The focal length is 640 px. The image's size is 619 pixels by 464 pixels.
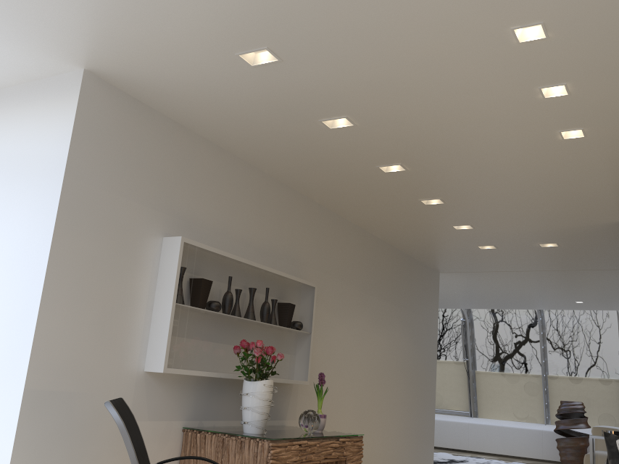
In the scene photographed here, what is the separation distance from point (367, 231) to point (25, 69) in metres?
4.30

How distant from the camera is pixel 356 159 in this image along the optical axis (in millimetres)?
5176

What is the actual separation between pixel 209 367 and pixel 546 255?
4950 millimetres

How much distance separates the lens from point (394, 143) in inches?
187

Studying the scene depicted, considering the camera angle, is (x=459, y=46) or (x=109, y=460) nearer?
(x=459, y=46)

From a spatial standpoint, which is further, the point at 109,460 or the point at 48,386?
the point at 109,460

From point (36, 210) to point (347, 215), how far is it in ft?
11.9

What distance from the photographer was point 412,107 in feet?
13.6

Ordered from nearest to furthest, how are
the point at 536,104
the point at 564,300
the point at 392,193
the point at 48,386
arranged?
1. the point at 48,386
2. the point at 536,104
3. the point at 392,193
4. the point at 564,300

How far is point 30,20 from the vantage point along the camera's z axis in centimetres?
350

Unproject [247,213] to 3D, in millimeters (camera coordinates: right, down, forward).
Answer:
(-522, -156, 5430)

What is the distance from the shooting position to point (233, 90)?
4119 millimetres

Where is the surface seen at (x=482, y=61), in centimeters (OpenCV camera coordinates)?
(95, -94, 350)

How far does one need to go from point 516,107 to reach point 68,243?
2.87 meters

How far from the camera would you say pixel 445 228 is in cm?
706

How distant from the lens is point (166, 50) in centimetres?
369

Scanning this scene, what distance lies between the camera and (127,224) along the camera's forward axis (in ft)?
14.0

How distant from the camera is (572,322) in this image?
13.3m

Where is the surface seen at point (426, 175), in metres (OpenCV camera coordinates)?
(0.99, -0.48, 5.41)

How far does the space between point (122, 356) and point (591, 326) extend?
37.3ft

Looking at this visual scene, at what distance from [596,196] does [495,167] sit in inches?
46.0

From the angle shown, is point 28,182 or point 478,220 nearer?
point 28,182

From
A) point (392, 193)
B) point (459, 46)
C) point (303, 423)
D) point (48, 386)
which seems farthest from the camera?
point (392, 193)
